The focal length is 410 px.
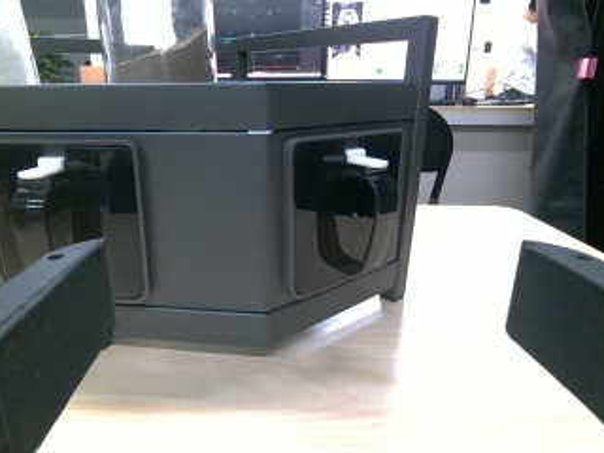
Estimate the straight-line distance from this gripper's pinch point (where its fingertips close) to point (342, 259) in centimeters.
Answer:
7.0

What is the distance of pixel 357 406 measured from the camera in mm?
154

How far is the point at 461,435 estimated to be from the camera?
0.144m

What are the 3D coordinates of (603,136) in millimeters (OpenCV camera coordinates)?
(858, -257, 1232)

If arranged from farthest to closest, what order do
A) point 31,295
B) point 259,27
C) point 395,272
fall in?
point 259,27, point 395,272, point 31,295

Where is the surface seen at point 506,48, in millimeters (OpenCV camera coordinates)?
(933, -816, 1939)

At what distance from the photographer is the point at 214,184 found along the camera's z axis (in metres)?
0.152

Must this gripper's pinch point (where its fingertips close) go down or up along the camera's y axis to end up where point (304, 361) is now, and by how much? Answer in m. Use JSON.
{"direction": "down", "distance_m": 0.052}

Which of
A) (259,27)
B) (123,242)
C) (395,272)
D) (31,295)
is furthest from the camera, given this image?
(259,27)

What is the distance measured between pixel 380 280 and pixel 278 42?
0.172 metres

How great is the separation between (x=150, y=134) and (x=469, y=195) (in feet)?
5.269

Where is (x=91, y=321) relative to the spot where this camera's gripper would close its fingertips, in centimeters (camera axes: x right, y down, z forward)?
(-4.4, 1.3, -3.2)

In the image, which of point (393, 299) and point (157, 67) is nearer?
point (157, 67)

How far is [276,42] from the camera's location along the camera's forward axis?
0.914 ft

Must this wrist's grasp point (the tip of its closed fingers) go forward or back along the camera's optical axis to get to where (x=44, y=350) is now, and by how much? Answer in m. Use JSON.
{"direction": "back", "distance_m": 0.049}

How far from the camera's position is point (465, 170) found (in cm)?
157.4

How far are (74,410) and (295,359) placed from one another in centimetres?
8.8

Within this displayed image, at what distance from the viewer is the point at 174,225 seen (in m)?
0.159

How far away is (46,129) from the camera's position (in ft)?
0.495

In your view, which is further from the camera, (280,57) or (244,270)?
(280,57)

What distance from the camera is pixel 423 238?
34.2 centimetres

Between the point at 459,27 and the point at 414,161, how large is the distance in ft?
5.864

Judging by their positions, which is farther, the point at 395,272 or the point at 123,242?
the point at 395,272

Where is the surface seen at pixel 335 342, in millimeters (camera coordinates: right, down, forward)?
(15, 54, 194)

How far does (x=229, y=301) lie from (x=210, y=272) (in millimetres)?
14

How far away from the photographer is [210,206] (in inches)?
6.11

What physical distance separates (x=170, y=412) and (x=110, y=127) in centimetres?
10.8
